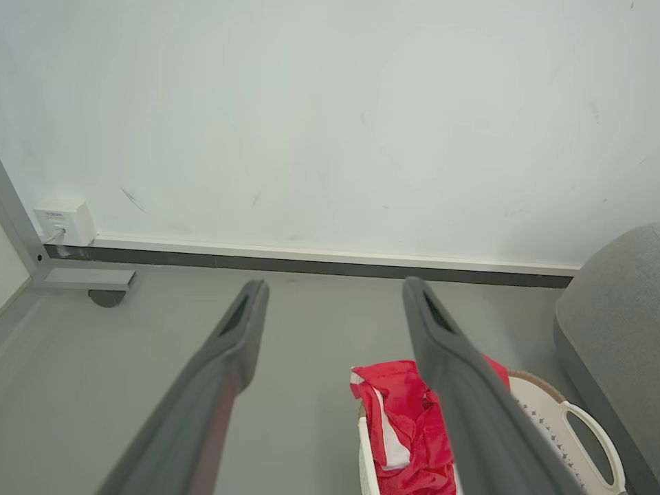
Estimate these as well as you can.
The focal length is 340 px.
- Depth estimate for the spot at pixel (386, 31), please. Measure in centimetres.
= 56.0
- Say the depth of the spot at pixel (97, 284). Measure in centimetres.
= 65.2
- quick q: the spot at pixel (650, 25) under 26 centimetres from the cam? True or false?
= false
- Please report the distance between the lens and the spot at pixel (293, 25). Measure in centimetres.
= 55.2
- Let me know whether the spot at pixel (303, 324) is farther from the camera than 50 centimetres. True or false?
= true
